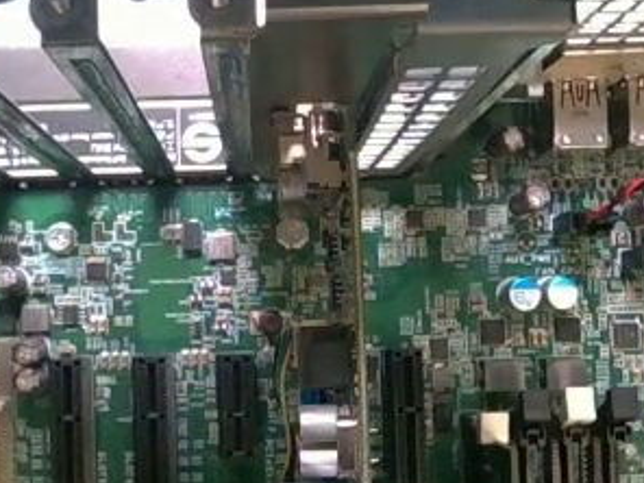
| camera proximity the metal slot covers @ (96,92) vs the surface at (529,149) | The metal slot covers @ (96,92). |
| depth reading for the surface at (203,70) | 0.13 meters. |
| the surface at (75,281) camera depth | 0.21 meters. |
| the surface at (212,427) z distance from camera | 0.21 meters. |
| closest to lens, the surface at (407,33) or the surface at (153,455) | The surface at (407,33). |
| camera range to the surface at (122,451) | 0.21 meters. |
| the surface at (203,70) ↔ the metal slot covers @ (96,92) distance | 0.02 meters. |
